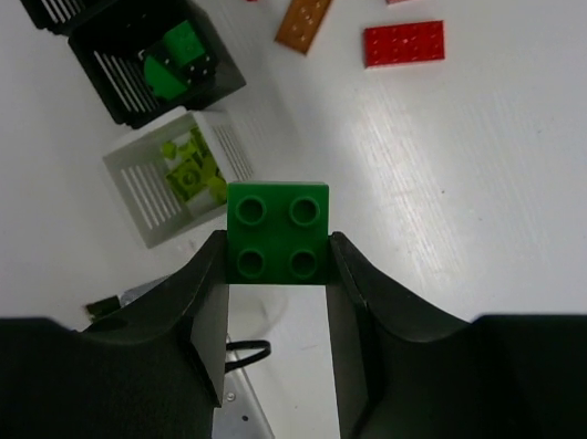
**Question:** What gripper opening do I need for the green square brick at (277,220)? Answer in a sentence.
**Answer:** Edge to edge, the green square brick at (277,220) spans 0.03 meters.

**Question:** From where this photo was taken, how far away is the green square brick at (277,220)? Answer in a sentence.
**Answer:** By my estimate, the green square brick at (277,220) is 0.14 meters from the camera.

